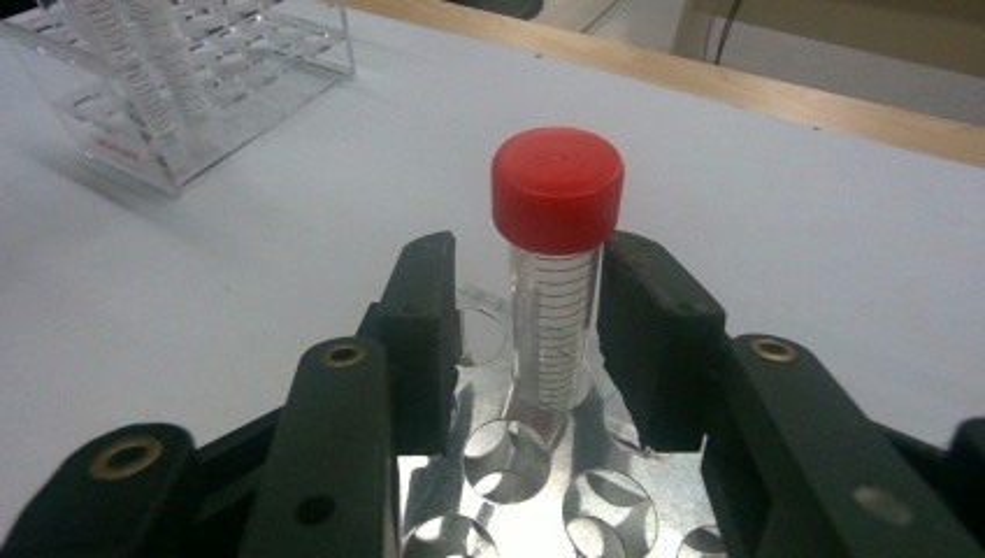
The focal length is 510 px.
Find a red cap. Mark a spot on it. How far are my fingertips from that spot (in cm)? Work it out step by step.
Where the fingertips would meet: at (532, 308), depth ~ 11.2 cm
Red cap: at (556, 163), depth ~ 6.8 cm
Ahead = object depth - fingertip depth = 6.8 - 11.2 = -4.4 cm
Right of the fingertips ~ 0.0 cm
Down from the fingertips ~ -2.2 cm
Straight-line distance = sqrt(ahead**2 + right**2 + down**2) = sqrt((-4.4)**2 + 0.0**2 + (-2.2)**2) = 4.9 cm
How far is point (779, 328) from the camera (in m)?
0.225
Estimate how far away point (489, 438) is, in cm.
10.4
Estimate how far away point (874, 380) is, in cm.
20.8
